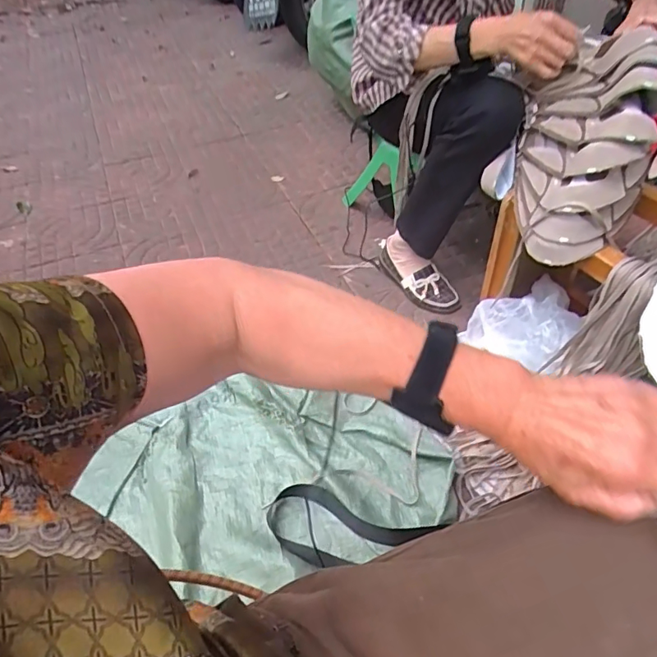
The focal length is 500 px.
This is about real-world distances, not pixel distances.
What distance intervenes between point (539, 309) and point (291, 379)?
73.4cm

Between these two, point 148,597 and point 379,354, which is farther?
point 379,354

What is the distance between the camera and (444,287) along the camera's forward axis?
1125mm

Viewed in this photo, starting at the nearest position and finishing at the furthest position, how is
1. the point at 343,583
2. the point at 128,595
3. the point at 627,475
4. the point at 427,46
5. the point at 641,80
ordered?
the point at 128,595, the point at 627,475, the point at 343,583, the point at 641,80, the point at 427,46

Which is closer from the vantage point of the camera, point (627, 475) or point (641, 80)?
point (627, 475)

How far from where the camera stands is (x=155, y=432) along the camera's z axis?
0.919 metres

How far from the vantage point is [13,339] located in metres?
0.214

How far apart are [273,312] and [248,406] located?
0.652 meters

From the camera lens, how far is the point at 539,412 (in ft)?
1.079

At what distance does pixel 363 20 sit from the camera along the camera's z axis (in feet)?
3.227

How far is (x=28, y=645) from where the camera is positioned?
180 mm

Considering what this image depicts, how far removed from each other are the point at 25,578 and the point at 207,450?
2.414ft

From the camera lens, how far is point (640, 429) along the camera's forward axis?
0.304 meters

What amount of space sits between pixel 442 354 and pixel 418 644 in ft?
0.631

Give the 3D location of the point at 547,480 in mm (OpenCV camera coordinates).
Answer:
(147, 102, 336)

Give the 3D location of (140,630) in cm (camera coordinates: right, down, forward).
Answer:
(-7.3, 11.8, 19.4)

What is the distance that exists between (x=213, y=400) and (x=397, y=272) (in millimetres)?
513

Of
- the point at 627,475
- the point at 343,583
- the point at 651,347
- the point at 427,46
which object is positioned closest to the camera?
the point at 627,475

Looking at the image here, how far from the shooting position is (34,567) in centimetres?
18.3

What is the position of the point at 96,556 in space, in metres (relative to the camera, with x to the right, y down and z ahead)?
(-0.089, 0.088, 0.192)

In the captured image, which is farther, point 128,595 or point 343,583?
point 343,583

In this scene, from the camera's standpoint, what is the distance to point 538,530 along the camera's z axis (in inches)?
13.96

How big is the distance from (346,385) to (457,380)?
7.4 centimetres
